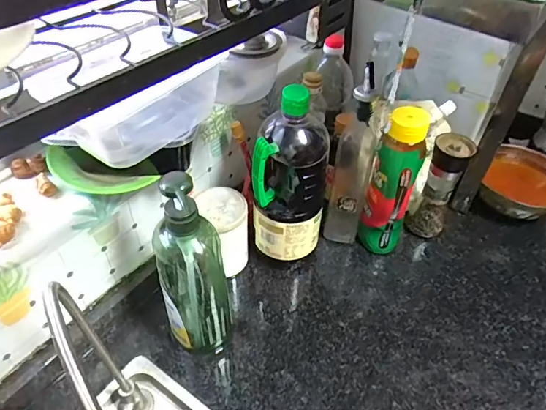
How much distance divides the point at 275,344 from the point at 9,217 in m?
0.363

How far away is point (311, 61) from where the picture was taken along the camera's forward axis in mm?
776

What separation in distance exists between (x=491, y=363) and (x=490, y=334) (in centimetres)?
4.6

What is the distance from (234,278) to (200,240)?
0.260 metres

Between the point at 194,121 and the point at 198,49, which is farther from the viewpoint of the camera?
the point at 194,121

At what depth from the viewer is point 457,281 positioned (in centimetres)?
67.3

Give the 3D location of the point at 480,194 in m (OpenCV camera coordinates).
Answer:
(0.372, -0.019, 0.755)

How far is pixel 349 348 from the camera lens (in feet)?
1.931

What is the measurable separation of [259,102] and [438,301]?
42.1 cm

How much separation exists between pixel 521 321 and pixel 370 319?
0.746 ft

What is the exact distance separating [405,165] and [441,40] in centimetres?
28.6

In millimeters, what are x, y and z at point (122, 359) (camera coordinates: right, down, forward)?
(-201, 205, 567)

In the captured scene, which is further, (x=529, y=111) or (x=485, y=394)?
(x=529, y=111)

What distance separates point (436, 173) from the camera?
2.200ft

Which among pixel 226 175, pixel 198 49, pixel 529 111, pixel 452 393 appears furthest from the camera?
pixel 529 111

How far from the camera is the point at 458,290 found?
26.07 inches

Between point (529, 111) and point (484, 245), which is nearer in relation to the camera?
point (484, 245)

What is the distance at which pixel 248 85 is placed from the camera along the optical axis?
0.659m

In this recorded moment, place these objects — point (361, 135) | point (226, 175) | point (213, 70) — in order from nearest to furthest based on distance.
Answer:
point (213, 70), point (361, 135), point (226, 175)

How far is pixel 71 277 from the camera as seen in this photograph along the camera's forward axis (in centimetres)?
51.7

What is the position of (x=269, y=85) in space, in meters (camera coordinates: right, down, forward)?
(-0.005, -0.188, 0.667)

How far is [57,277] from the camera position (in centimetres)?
49.7

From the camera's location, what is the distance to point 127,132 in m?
0.441
